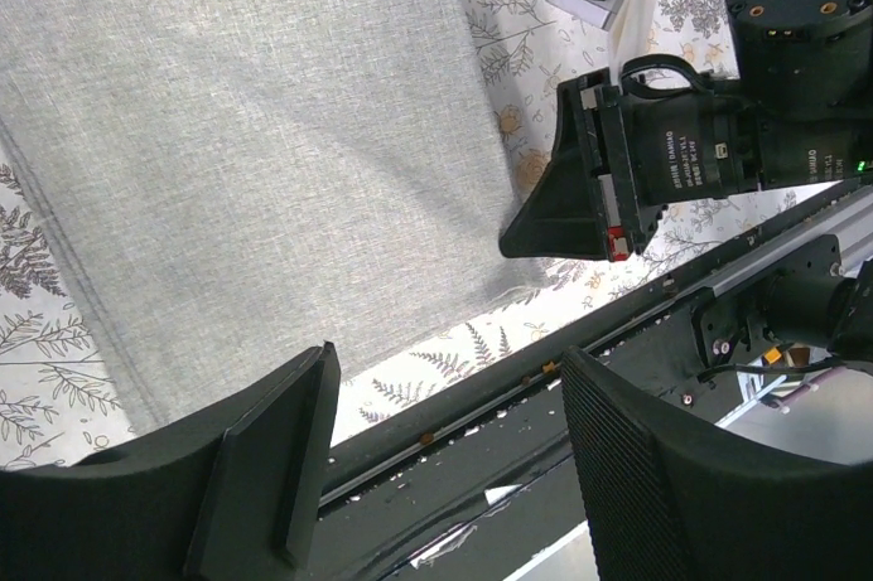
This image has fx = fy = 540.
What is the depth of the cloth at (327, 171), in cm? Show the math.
True size ≈ 26.2 cm
Edges: (31, 204), (503, 153)
Size in the image = √((503 − 31)² + (204 − 153)²) = 475 px
Distance from the camera = focal length × true size ÷ size in the image = 540 × 26.2 ÷ 475 = 29.8 cm
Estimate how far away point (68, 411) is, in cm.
27.0
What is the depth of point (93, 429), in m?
0.276
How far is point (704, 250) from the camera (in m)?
0.458
